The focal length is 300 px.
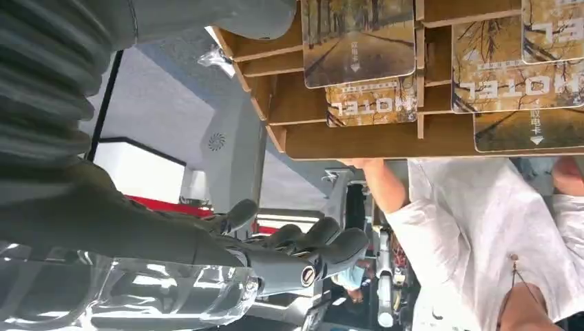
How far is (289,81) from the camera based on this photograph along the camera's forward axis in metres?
0.22

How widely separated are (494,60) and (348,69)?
0.233 ft

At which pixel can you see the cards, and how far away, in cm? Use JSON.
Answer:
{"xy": [358, 41], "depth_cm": 14.7}

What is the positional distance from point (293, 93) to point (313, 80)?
0.06 meters

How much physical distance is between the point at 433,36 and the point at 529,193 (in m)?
0.83

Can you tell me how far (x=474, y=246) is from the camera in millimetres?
755

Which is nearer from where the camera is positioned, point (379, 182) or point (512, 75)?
point (512, 75)

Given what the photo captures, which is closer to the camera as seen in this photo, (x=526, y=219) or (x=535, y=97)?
(x=535, y=97)

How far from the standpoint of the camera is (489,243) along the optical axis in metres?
0.75

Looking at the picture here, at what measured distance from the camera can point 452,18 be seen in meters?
0.13

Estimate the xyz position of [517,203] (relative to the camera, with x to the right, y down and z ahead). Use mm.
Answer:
(586, 92, 769)

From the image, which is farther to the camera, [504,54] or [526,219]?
[526,219]

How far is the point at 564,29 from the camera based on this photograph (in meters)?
0.12

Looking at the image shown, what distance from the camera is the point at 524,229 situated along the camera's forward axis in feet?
2.52

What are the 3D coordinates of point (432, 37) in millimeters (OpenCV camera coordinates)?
(76, -71, 162)

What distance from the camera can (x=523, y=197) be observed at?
2.526 feet

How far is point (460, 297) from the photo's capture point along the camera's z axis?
2.437 feet

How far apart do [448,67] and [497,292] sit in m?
0.82
